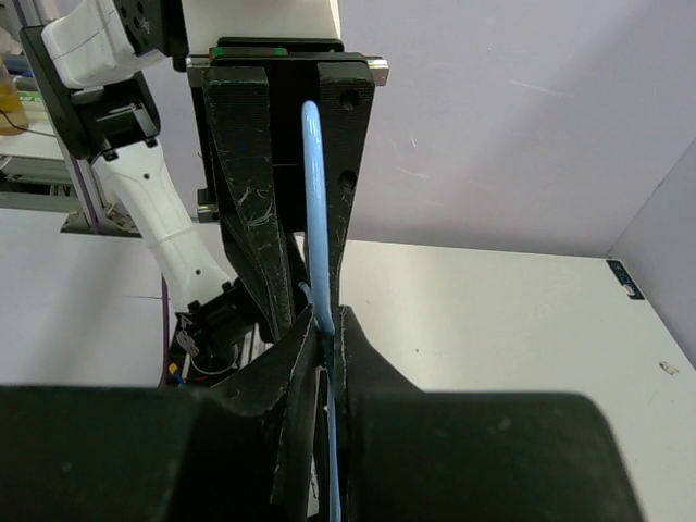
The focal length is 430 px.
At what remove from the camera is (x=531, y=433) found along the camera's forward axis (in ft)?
0.107

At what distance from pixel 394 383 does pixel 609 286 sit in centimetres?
91.8

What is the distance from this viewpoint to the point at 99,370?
1.930ft

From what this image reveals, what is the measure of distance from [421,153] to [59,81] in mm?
532

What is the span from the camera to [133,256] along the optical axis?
0.741m

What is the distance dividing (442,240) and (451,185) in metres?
0.138

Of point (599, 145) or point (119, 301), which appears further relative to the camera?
point (599, 145)

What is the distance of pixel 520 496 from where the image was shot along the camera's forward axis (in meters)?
0.030

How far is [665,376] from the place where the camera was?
2.308ft

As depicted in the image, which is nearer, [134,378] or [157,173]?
[157,173]

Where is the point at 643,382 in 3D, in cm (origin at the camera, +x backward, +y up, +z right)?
(-69.1, -18.8, 48.4)

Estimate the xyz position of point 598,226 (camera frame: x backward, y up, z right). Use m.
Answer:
(-0.884, 0.085, 0.524)

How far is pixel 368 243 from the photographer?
0.843m

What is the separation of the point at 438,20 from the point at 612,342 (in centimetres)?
60.7

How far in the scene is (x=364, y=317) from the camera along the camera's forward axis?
713 millimetres

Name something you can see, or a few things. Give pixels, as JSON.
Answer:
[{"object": "hanger", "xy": [312, 196]}]

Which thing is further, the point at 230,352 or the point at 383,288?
the point at 383,288

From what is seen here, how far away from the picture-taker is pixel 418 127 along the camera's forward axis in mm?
713
